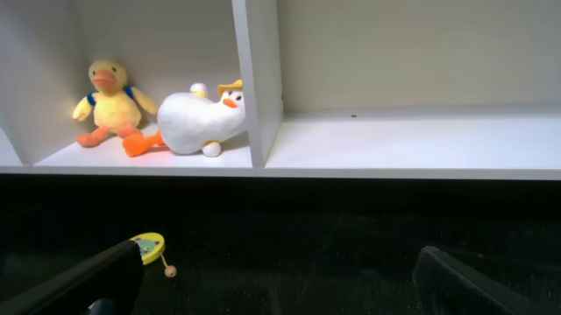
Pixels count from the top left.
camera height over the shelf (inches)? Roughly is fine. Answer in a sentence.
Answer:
The camera is at 6 in.
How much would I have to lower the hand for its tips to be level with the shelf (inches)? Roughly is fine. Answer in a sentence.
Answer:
The tips are 3 in up.
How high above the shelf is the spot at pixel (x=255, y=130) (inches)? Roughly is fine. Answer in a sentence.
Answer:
Its height is 2 in.
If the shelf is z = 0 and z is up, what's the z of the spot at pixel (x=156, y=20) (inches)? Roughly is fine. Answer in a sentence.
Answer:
Its height is 6 in.
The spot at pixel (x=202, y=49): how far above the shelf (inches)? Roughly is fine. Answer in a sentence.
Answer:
It's 4 in up.
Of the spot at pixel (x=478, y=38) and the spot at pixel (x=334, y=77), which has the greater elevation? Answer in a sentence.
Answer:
It's the spot at pixel (x=478, y=38).
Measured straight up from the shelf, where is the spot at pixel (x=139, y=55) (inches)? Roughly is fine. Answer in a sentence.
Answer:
It's 4 in up.
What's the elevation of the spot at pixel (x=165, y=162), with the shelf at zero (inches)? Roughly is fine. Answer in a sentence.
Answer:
It's 0 in up.
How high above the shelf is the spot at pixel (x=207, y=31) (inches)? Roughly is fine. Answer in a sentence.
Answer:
Its height is 5 in.
